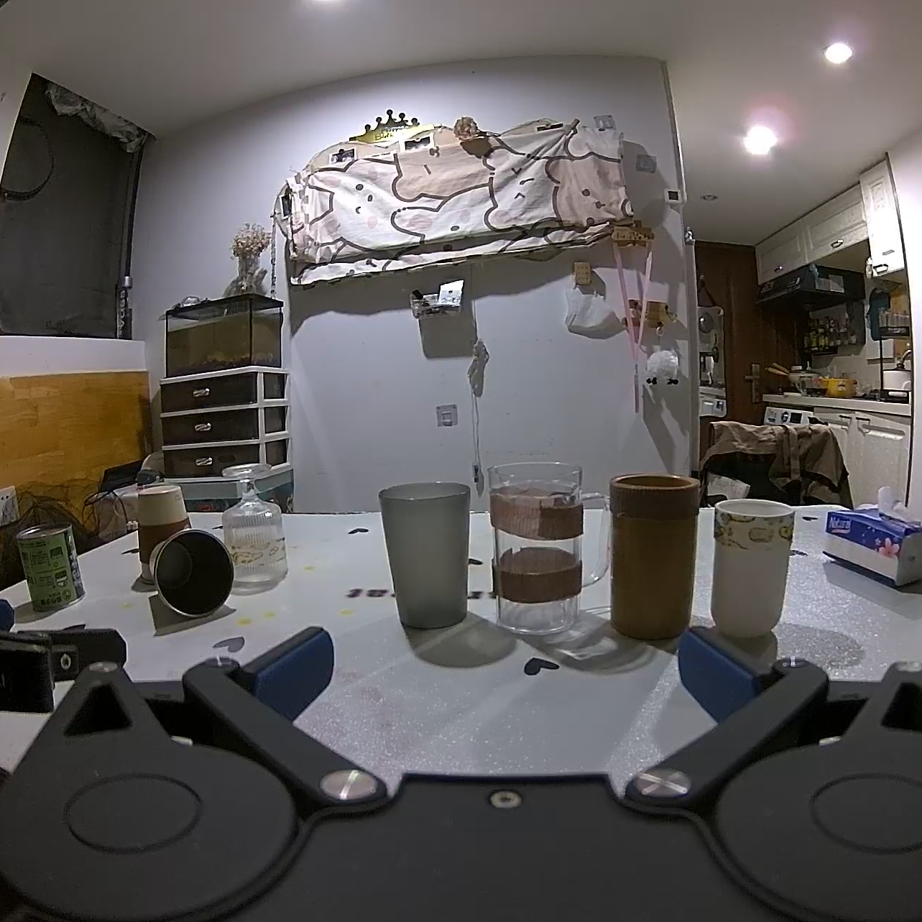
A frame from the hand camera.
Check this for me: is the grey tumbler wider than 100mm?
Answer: No.
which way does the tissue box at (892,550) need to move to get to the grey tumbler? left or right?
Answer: left
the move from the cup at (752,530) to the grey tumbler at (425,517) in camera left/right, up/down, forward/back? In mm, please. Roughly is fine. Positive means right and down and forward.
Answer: (-236, -9, 53)
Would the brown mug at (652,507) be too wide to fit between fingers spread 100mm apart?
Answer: No.
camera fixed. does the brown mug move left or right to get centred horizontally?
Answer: left
